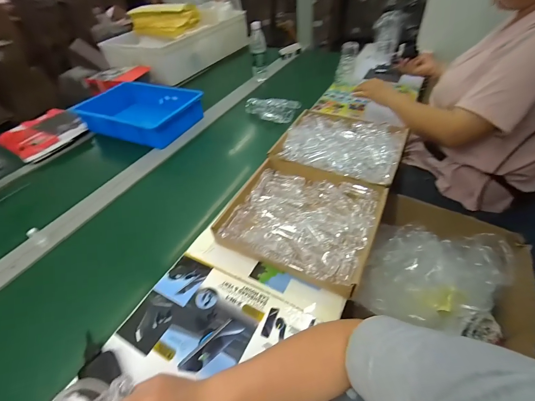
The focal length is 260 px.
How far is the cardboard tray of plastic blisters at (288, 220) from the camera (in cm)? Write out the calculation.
Endpoints: (218, 215), (363, 272)
Physical size ≈ 34.6 cm
Apparent size = √((363 - 218)² + (272 - 215)²) = 156 px
Depth = focal length · physical size / apparent size = 260 · 34.6 / 156 = 57.7 cm
